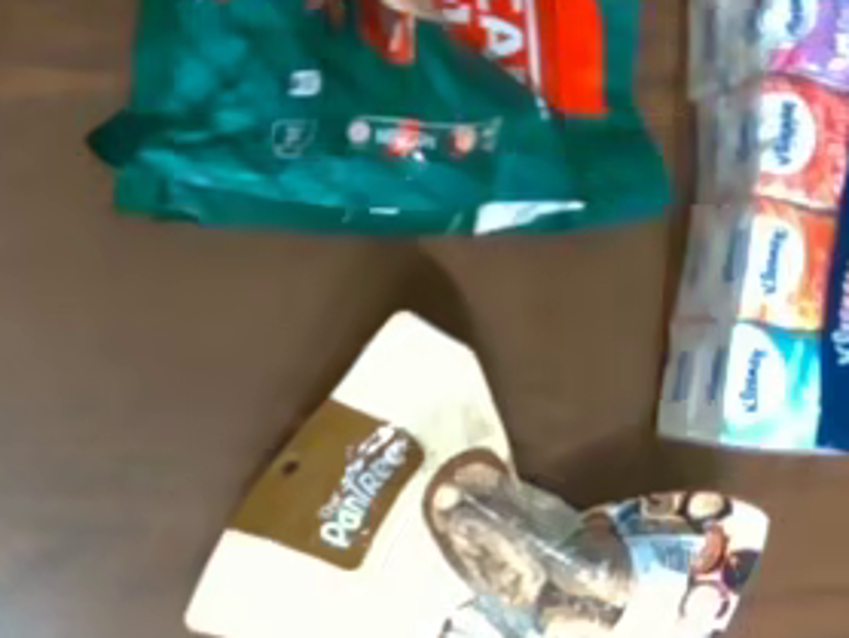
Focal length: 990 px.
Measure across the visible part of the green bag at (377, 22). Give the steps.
Physical span ~ 21.0 cm
Edge pixels: (142, 22), (636, 22)
Span in pixels = 636 - 142 = 494 px
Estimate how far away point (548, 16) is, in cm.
41.5
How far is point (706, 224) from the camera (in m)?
0.45
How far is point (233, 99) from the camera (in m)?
0.37
